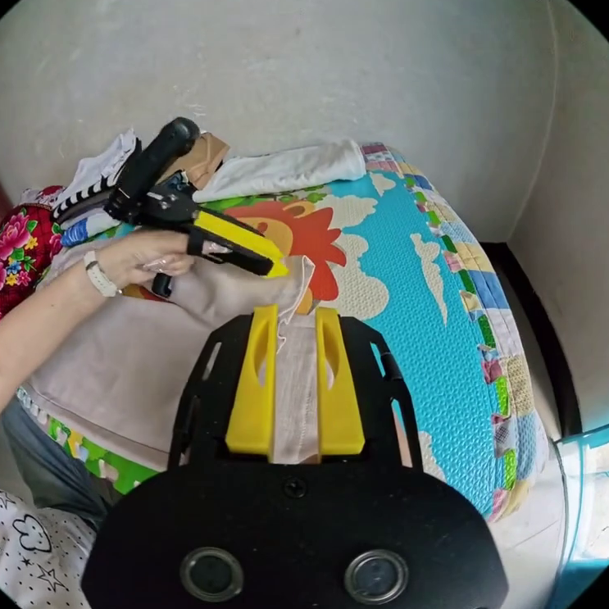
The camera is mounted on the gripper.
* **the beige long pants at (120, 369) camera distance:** 37.1 cm
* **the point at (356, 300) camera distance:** 40.6 cm
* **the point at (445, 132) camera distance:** 89.7 cm
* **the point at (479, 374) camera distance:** 28.8 cm
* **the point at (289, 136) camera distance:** 99.8 cm
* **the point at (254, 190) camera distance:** 73.7 cm
